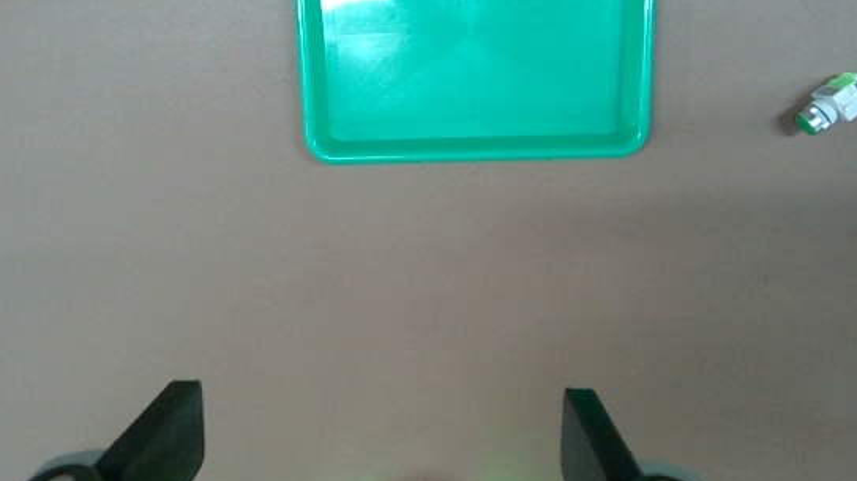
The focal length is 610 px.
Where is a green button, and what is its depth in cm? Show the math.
Position in the image: (835, 106)
Endpoints: (824, 83), (843, 121)
Span in pixels = √((843 − 824)² + (121 − 83)²) = 42 px
Physical span ≈ 4.1 cm
Depth = focal length × physical span / span in pixels = 610 × 4.1 / 42 = 59.5 cm
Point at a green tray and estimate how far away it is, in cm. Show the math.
Position in the image: (472, 21)
Endpoints: (298, 34), (654, 16)
Span in pixels = √((654 − 298)² + (34 − 16)²) = 356 px
Physical span ≈ 33.9 cm
Depth = focal length × physical span / span in pixels = 610 × 33.9 / 356 = 58.1 cm
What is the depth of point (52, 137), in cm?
64.6
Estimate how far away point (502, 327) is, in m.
0.670
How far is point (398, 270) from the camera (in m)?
0.661
